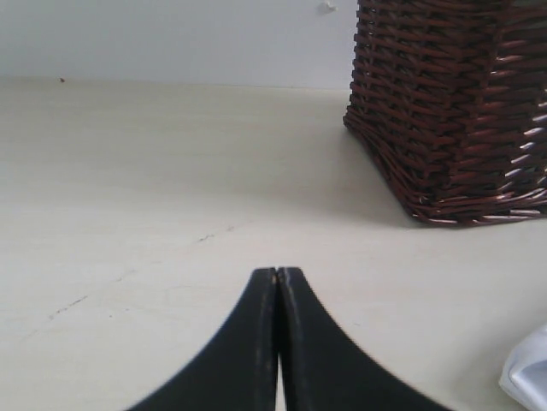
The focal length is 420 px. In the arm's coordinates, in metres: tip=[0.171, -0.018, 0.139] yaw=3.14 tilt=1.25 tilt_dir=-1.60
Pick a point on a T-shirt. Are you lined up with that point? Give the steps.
T-shirt: pixel (530, 377)
Going straight down, the gripper lands: below the picture
Error right in the picture ≈ 0.192 m
Error up in the picture ≈ 0.070 m
Picture right, in the arm's axes = (cos(yaw), sin(yaw)) = (cos(3.14), sin(3.14)) = (-1.000, 0.002)
Picture up, in the arm's axes = (-sin(yaw), cos(yaw)) = (-0.002, -1.000)
Move = error right * picture right + error up * picture up = 0.192 * (-1.000, 0.002) + 0.070 * (-0.002, -1.000) = (-0.192, -0.070) m
Goal = tip + move = (0.171, -0.018) + (-0.192, -0.070) = (-0.021, -0.088) m
Distance to move = sqrt((-0.192)^2 + (-0.070)^2) = 0.204 m
Lined up (within 0.02 m)? 0.204 >= 0.02, so no
